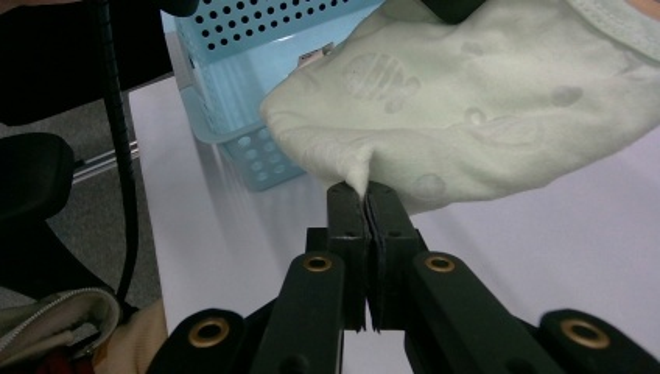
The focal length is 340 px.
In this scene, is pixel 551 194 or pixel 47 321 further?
pixel 47 321

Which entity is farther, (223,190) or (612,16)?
(223,190)

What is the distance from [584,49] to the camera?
9.1 centimetres

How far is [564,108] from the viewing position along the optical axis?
9.0 cm

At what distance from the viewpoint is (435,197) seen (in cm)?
10.6

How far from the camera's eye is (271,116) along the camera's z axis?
0.150 m

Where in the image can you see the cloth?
(483, 100)

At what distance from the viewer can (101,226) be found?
3.540ft

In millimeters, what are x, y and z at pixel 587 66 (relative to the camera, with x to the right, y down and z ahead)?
(70, -32, 91)

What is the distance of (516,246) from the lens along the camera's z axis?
0.783 feet

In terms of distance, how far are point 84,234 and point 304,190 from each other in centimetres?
110.5

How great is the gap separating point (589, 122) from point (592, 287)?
0.613 feet

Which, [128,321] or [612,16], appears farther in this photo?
[128,321]

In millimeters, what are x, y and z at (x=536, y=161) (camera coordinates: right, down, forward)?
(56, -7, 91)

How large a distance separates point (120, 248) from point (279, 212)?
97.5cm

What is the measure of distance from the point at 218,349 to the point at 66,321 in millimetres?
424

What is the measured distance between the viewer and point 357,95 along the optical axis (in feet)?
0.435

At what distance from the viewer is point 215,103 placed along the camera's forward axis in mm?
323
